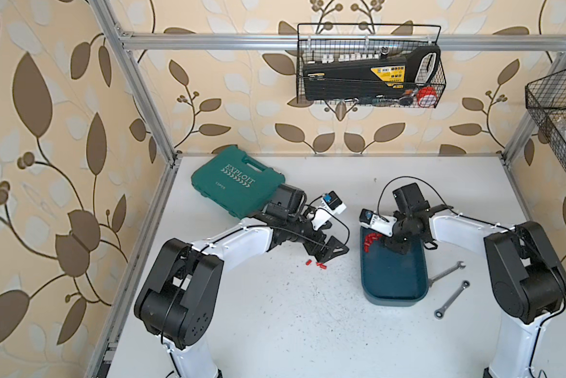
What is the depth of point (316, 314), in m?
0.888
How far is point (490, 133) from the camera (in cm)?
120.0
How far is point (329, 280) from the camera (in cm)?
94.4
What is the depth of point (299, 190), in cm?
76.9
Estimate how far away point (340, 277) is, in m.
0.951
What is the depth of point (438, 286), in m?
0.932
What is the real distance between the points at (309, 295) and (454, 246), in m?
0.407
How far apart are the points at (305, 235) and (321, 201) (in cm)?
8.6
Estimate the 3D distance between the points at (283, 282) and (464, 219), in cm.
49.8
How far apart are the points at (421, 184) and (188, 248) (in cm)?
54.9
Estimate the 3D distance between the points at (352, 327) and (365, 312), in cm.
5.1
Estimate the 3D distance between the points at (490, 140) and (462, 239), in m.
0.706
